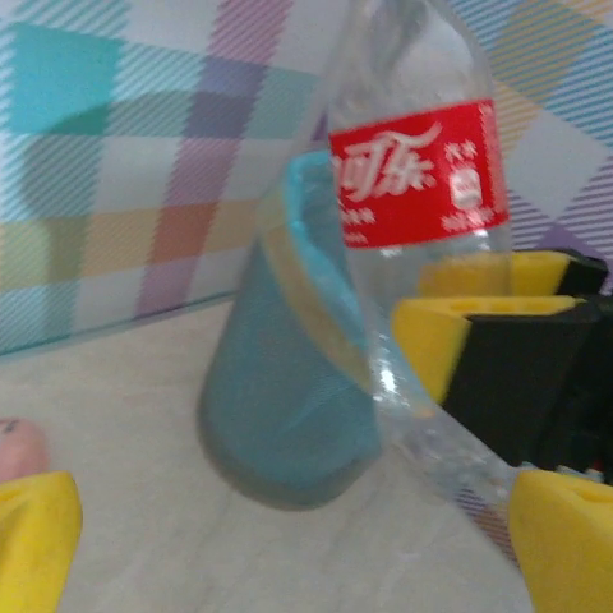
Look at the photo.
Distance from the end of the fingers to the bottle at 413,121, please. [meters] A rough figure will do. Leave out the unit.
0.13
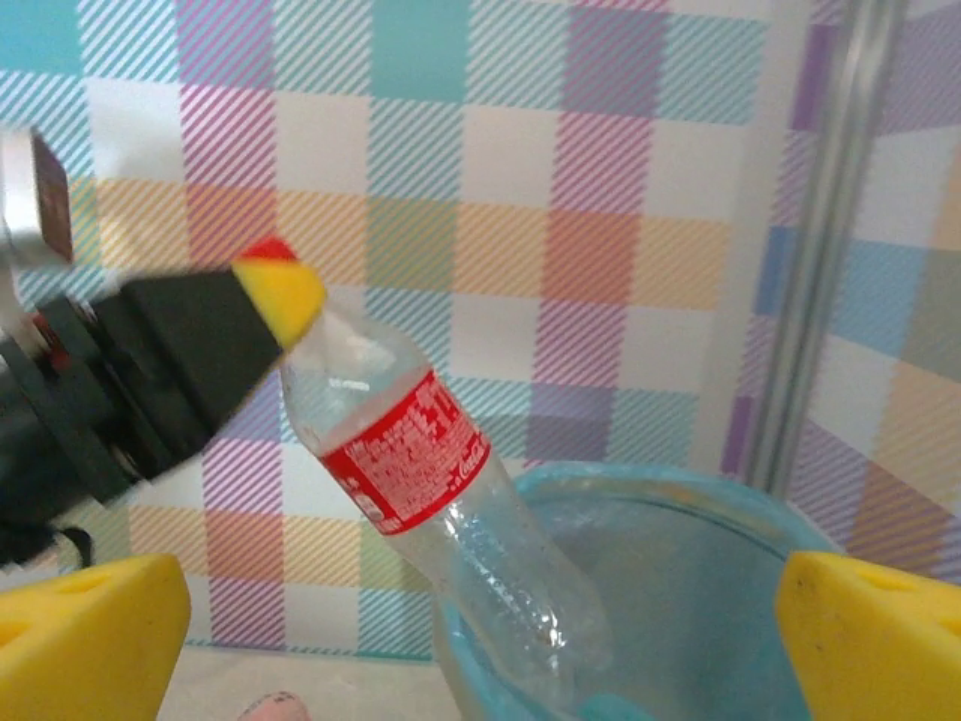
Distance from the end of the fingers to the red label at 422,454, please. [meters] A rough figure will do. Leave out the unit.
0.14
